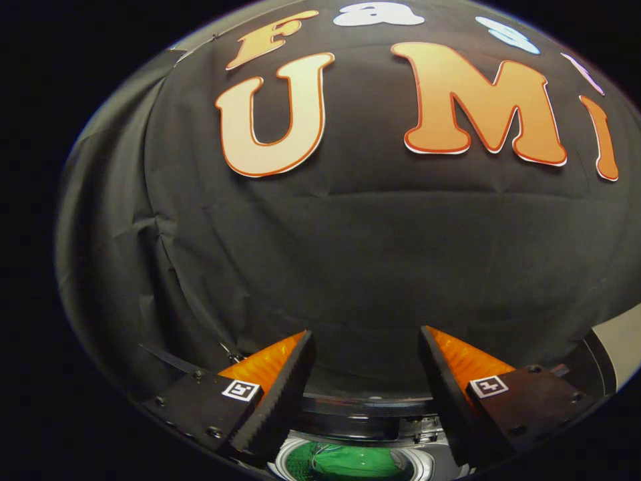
The nearer to the camera, of the spot at pixel (532, 152) and the spot at pixel (306, 280), is the spot at pixel (532, 152).
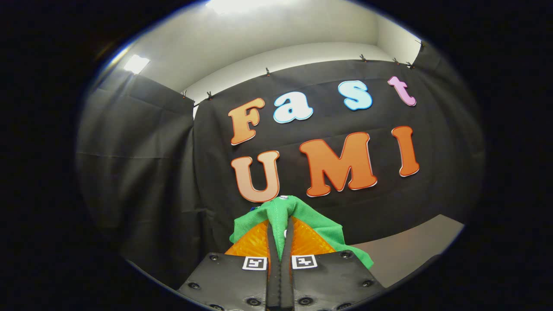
The nearer to the camera, of the spot at pixel (344, 176) and the spot at pixel (282, 142), is the spot at pixel (344, 176).
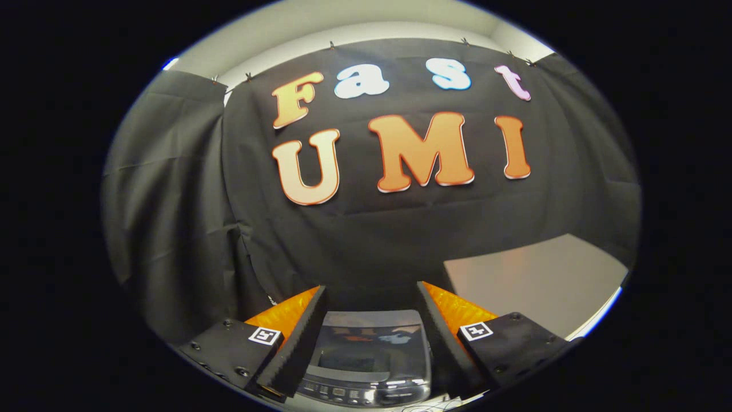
The nearer to the camera, of the spot at pixel (274, 235) and the spot at pixel (222, 201), is the spot at pixel (222, 201).
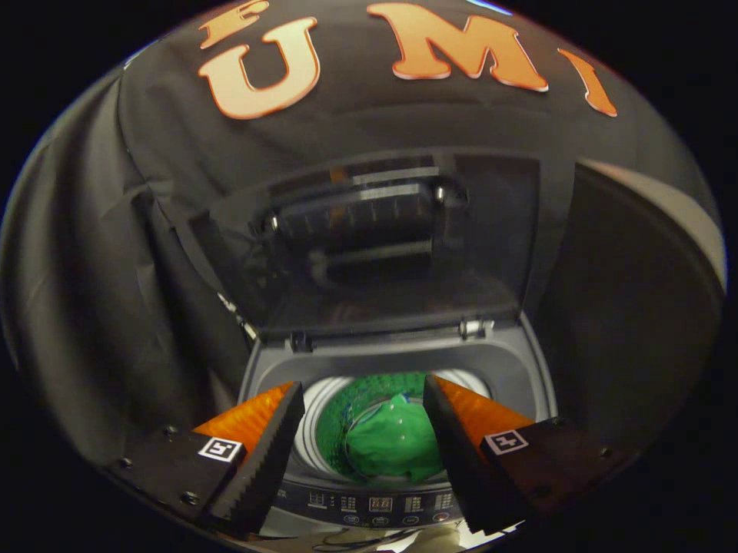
The nearer to the camera, of the washing machine at (523, 369) and the spot at pixel (332, 122), is the washing machine at (523, 369).
